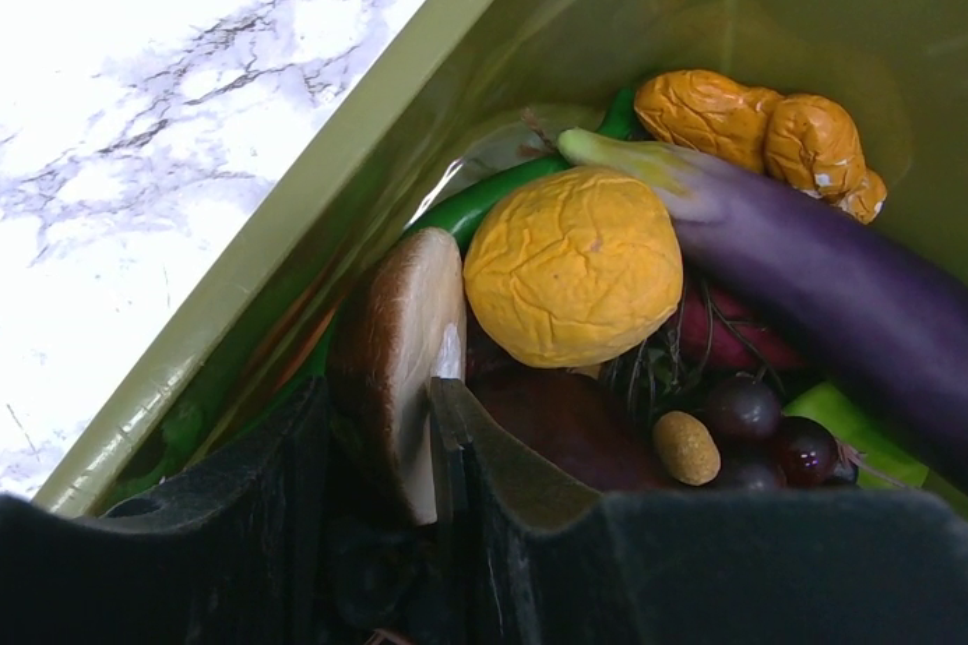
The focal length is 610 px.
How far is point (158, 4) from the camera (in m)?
0.249
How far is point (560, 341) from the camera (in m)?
0.165
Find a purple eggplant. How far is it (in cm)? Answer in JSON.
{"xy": [884, 320], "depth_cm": 17.4}
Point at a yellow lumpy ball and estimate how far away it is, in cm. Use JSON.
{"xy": [572, 268], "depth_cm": 15.7}
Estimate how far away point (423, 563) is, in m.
0.140
